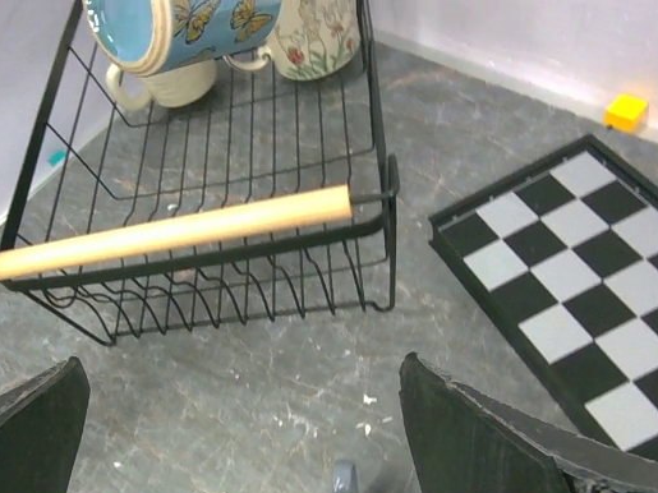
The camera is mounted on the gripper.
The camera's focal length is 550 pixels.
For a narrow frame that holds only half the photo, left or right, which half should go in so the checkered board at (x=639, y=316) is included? Right.
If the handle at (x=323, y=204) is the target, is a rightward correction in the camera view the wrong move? No.
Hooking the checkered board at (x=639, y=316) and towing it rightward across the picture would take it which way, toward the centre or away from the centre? Away from the centre.
